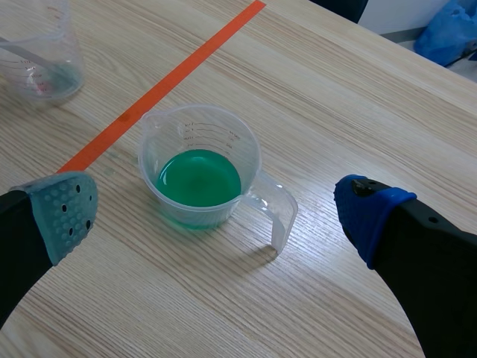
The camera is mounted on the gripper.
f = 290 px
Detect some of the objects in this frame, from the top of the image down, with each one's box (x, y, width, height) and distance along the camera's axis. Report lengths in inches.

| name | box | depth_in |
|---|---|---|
| orange tape strip | [57, 0, 208, 172] | 12.3 |
| clear plastic measuring cup | [0, 0, 83, 99] | 10.6 |
| blue plastic bag | [414, 0, 63, 66] | 59.3 |
| stirring rod | [0, 37, 72, 44] | 10.5 |
| clear plastic measuring cup | [139, 104, 158, 150] | 9.9 |

